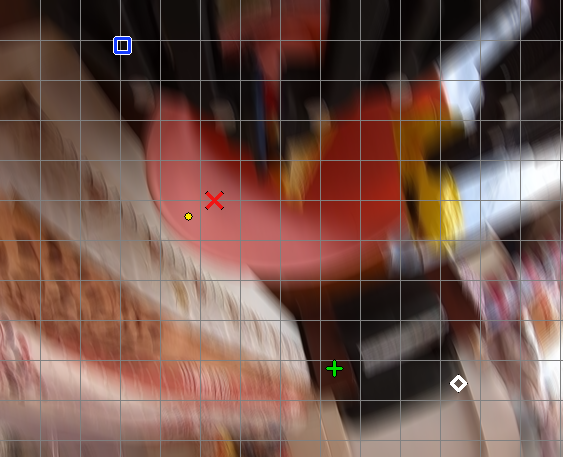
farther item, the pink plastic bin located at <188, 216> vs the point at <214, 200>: the point at <214, 200>
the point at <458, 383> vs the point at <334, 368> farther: the point at <458, 383>
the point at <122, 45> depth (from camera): 0.045 metres
